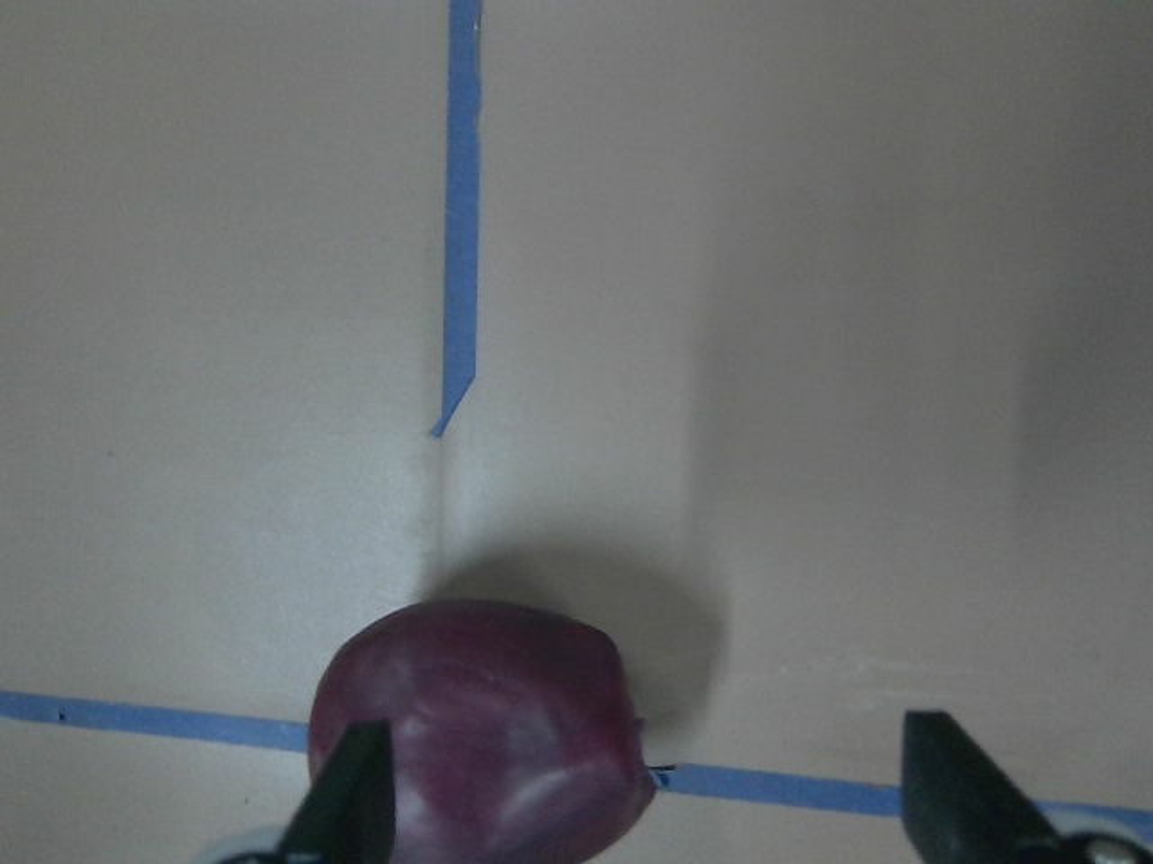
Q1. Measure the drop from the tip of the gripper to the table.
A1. Around 8.6 centimetres.

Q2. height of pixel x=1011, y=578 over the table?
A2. Around 0.0 centimetres.

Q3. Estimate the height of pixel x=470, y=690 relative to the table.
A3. Around 5.4 centimetres.

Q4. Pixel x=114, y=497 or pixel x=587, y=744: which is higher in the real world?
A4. Pixel x=587, y=744.

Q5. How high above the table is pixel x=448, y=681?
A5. Around 5.3 centimetres.

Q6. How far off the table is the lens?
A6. Around 23.8 centimetres.

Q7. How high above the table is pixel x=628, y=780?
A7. Around 5.3 centimetres.

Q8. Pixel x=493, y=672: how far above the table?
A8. Around 5.1 centimetres.

